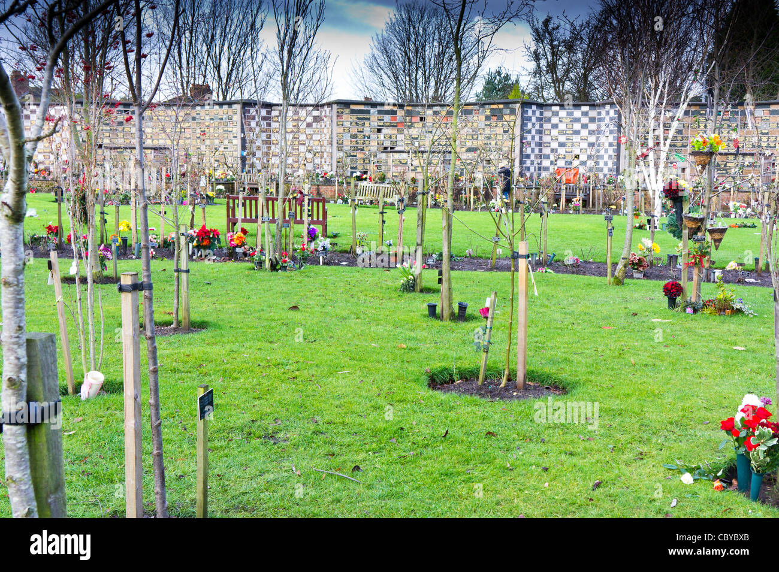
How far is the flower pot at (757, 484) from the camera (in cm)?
364.3
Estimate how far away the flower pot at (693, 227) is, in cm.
874.2
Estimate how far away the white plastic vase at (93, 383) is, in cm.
506.6
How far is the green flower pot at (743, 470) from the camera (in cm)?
375.8
